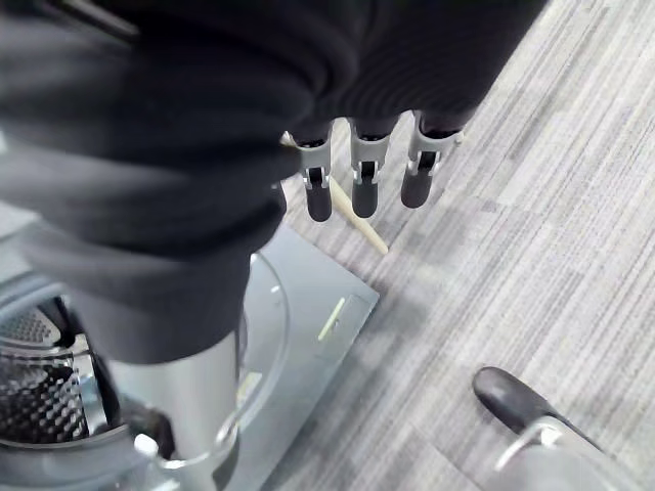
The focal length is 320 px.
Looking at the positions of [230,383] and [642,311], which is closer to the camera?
[230,383]

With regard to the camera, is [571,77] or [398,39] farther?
[571,77]

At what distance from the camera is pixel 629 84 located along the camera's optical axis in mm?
638

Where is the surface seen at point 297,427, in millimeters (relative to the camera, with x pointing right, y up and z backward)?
(-31, -351, -684)

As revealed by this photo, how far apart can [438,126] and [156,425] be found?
0.396 ft

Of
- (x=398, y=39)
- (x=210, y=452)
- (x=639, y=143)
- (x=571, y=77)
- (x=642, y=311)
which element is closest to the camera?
(x=398, y=39)

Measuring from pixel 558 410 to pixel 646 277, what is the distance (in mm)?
255

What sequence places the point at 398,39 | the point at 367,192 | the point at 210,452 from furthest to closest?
the point at 367,192
the point at 210,452
the point at 398,39

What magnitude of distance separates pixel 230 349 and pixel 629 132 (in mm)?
859

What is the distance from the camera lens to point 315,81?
0.06 metres

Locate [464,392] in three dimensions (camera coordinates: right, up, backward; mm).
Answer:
(273, -236, -583)

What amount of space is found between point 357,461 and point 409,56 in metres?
0.71

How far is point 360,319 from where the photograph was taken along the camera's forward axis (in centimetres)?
70.0

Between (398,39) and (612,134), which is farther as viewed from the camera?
(612,134)

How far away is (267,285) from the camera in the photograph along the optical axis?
0.47 m

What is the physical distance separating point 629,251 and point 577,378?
233 mm

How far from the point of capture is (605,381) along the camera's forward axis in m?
0.49

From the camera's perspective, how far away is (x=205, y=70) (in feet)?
0.15

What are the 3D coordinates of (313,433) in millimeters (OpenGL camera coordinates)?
(3, -371, -698)

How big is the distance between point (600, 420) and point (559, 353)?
105mm

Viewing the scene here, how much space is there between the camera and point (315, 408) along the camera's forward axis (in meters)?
0.72

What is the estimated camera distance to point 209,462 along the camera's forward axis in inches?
3.31

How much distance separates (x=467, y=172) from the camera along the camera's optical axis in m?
0.76
